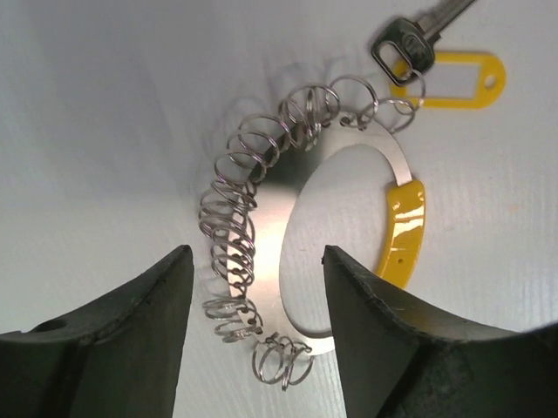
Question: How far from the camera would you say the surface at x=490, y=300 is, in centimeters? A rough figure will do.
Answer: 21 cm.

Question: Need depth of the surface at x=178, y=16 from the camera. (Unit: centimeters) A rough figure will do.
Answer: 15 cm.

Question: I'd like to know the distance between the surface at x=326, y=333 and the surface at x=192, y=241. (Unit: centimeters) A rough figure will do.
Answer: 9 cm.

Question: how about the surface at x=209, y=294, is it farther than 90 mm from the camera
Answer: Yep.

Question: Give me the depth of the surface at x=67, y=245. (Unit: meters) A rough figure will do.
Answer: 0.18 m.

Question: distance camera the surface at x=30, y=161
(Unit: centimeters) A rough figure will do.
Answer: 16 cm.

